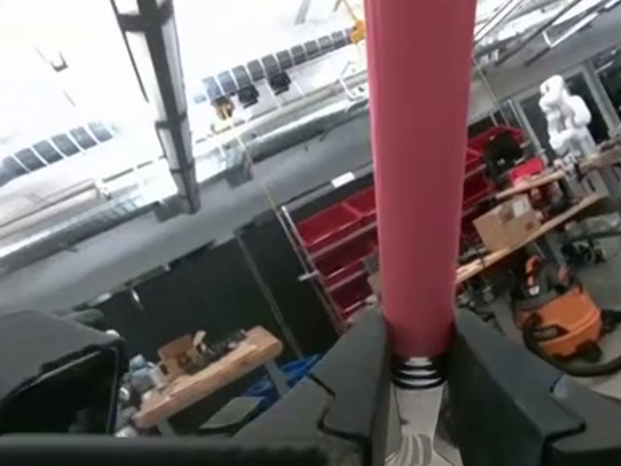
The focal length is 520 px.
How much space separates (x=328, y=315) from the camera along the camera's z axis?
472.7 centimetres

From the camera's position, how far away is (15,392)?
0.127m

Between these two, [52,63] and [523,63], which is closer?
[52,63]

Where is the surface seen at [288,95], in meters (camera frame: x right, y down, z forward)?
(-0.189, -1.248, 4.779)

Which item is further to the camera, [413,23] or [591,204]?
[591,204]

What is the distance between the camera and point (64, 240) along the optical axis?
4972 mm

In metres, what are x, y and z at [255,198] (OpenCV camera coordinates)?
(-0.498, -0.324, 4.980)

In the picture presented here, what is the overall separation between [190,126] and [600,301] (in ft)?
10.114

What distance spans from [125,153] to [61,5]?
148.5 cm

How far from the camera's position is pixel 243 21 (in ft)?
12.805

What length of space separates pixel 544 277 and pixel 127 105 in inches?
124.63

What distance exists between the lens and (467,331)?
0.293ft

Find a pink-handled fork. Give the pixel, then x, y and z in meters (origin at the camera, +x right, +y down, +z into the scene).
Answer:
[421, 142], at (0.017, -0.014, 0.076)

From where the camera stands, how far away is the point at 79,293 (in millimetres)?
4855

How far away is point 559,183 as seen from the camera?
341.8 cm

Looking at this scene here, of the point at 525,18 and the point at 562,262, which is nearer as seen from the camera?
the point at 562,262

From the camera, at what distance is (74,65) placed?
3494 millimetres

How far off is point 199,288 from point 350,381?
479.9 cm
